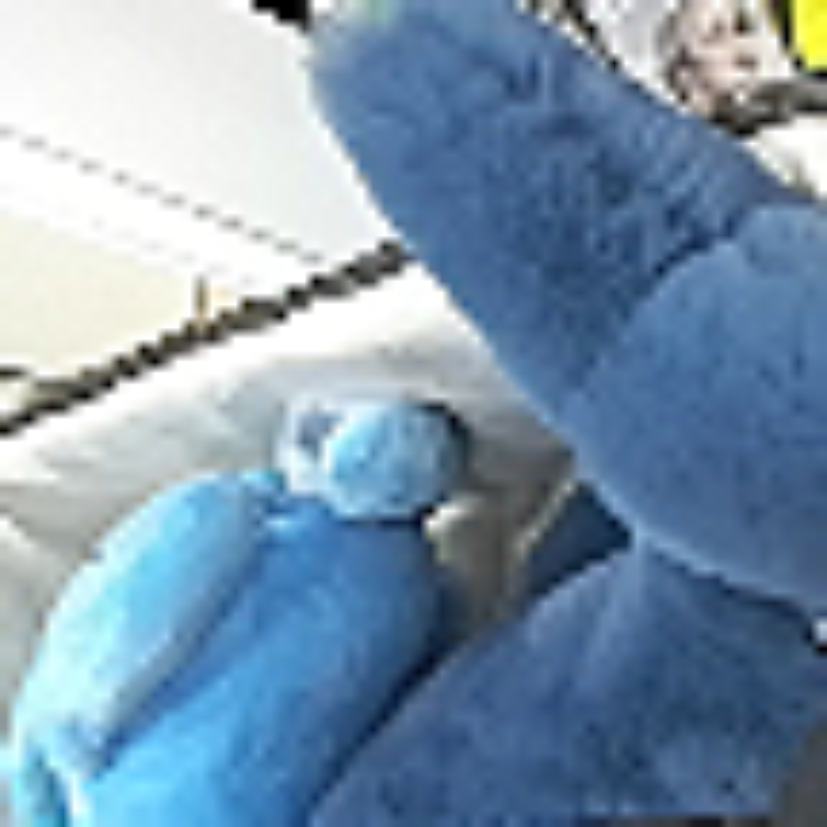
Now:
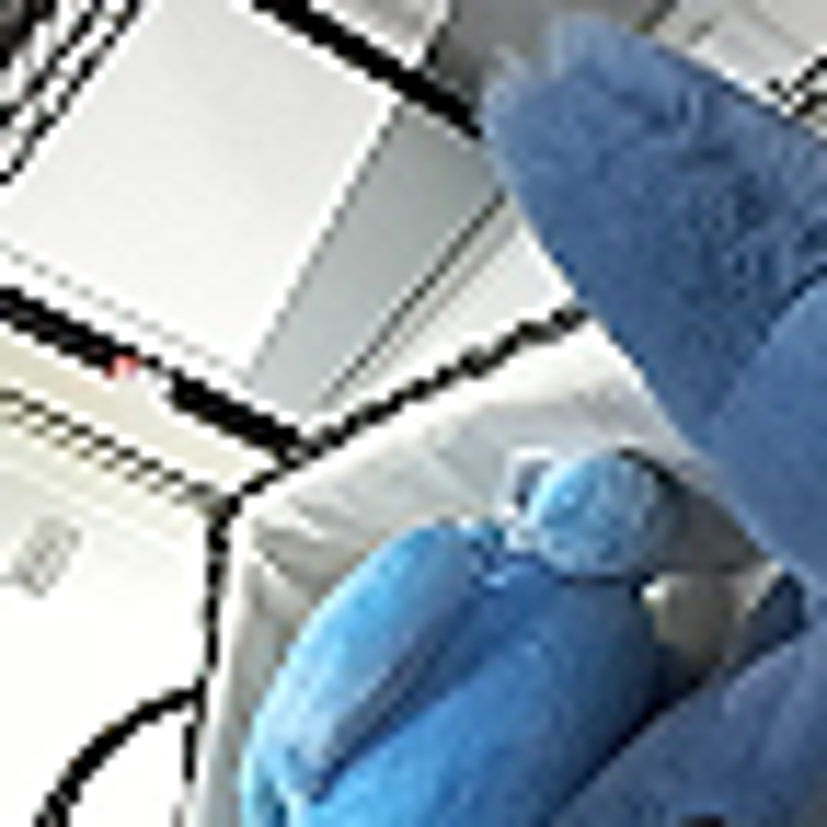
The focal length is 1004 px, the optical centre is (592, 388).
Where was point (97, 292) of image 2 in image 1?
out of view
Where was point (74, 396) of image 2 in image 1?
out of view
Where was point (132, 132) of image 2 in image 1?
out of view
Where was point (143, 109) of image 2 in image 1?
out of view
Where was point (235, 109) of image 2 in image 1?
out of view
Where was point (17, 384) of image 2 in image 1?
out of view
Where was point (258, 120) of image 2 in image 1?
out of view
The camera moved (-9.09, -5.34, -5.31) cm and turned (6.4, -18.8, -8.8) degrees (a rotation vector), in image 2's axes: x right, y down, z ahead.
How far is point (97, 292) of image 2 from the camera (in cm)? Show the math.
Same point in image 1: out of view, so can't triangulate
Depth by eye ~ 152.1 cm
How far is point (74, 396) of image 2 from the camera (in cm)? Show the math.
Same point in image 1: out of view, so can't triangulate
Depth by eye ~ 272.6 cm
